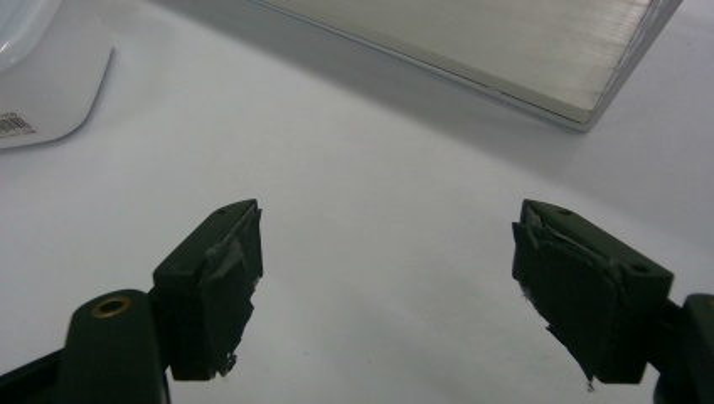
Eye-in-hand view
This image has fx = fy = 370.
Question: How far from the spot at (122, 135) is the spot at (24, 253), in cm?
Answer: 8.6 cm

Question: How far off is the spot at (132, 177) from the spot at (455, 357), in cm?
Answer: 20.5 cm

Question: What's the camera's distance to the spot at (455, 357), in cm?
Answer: 15.7 cm

